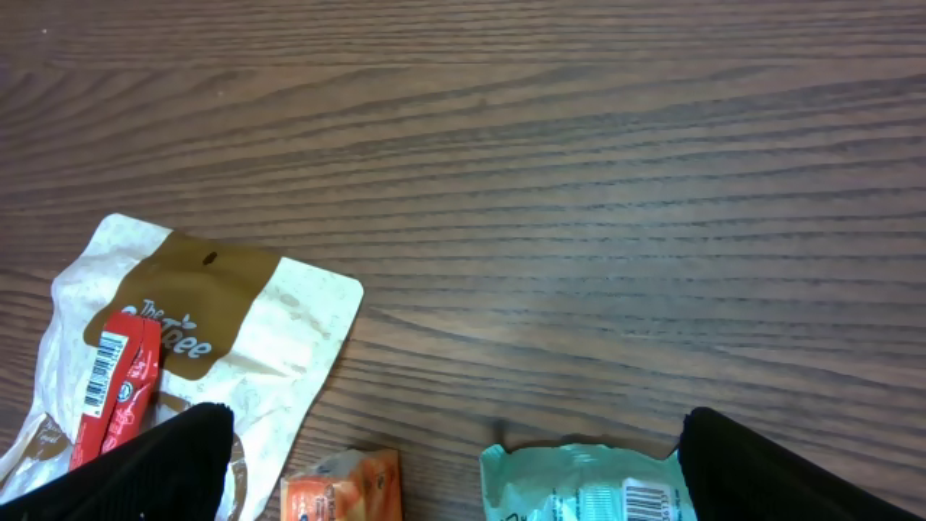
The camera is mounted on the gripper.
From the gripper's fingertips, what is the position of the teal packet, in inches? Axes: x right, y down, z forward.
(1.6, 1.7, 2.7)
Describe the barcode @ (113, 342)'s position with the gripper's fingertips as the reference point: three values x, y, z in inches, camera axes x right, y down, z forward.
(-5.7, 0.0, 3.9)
